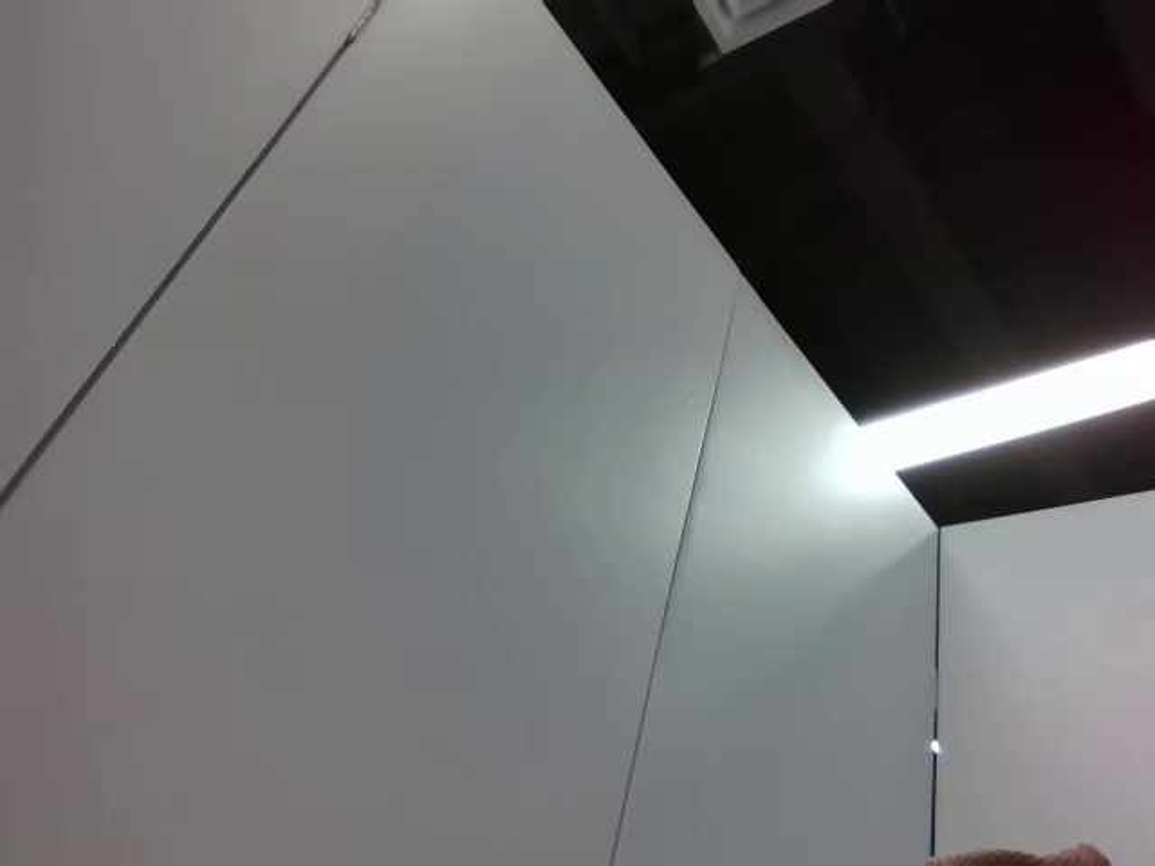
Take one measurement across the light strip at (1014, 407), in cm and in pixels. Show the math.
Real size ≈ 16.4 cm
Opposite edges: (1007, 382), (1023, 437)
Size in pixels = √((1023 − 1007)² + (437 − 382)²) = 57 px
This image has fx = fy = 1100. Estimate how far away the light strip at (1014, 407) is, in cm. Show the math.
Distance from the camera = focal length × real size / size in pixels = 1100 × 16.4 / 57 = 316.5 cm
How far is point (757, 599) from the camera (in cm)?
88.9
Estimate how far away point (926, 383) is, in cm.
323.1
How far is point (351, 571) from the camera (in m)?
0.57
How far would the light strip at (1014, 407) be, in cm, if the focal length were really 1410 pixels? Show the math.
Distance from the camera = focal length × real size / size in pixels = 1410 × 16.4 / 57 = 405.7 cm
